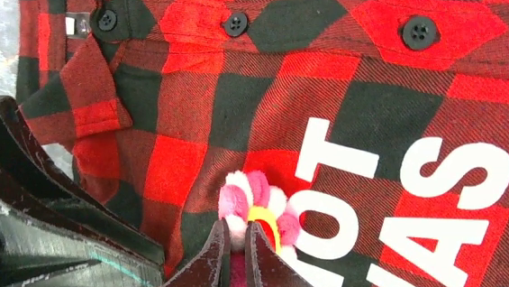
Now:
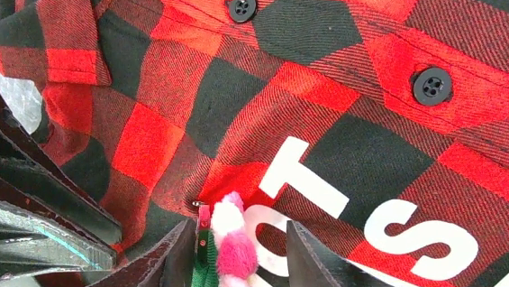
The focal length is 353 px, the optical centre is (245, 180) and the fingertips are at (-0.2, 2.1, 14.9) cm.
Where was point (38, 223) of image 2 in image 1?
[92, 247]
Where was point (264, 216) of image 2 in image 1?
[305, 201]
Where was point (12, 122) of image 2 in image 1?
[55, 169]
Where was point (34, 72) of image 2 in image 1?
[64, 134]
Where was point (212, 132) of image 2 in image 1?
[234, 134]
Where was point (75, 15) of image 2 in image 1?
[93, 75]
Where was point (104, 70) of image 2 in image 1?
[124, 114]
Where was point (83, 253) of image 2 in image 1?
[134, 272]
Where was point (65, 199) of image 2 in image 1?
[110, 227]
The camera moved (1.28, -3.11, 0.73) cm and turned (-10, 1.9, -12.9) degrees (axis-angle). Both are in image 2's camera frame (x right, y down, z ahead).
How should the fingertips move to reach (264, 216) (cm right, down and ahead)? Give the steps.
In image 1: (305, 201)
Lens distortion: small
With the camera's turn undone = (305, 201) rotated by (10, -1.9, 12.9) degrees = (294, 151)
Parallax in y = 151 - 216 = -65 px
Pixels from centre = 151 - 180 = -29 px
Depth = (focal length · move down - pixels from centre · move ahead) / parallax = (353 · (-3.11) - (-29) · 0.73) / (-65) = (-1097.83 - (-21.17)) / (-65) = -1076.66 / (-65) = 16.6 cm
Right of the camera = (x - centre x) · depth / focal length = (264 - 245) · 16.6 / 353 = 0.9 cm
Down from the camera = (y - centre y) · depth / focal length = (216 - 180) · 16.6 / 353 = 1.7 cm
From the fingertips = (right, down, depth) - fingertips = (0.9, 1.7, 16.6) - (-0.2, 2.1, 14.9) = (1.1, -0.4, 1.7) cm
Is that point where the fingertips would close? maybe
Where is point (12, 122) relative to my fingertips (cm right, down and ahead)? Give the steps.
In image 1: (55, 169)
Lens distortion: small
With the camera's turn undone = (55, 169) rotated by (10, -1.9, 12.9) degrees = (48, 60)
Parallax in y = 60 - 122 = -62 px
Pixels from centre = 60 - 180 = -120 px
Depth = (focal length · move down - pixels from centre · move ahead) / parallax = (353 · (-3.11) - (-120) · 0.73) / (-62) = (-1097.83 - (-87.6)) / (-62) = -1010.23 / (-62) = 16.3 cm
Right of the camera = (x - centre x) · depth / focal length = (12 - 245) · 16.3 / 353 = -10.8 cm
Down from the camera = (y - centre y) · depth / focal length = (122 - 180) · 16.3 / 353 = -2.7 cm
From the fingertips = (right, down, depth) - fingertips = (-10.8, -2.7, 16.3) - (-0.2, 2.1, 14.9) = (-10.6, -4.8, 1.4) cm
Is that point where the fingertips would close? no
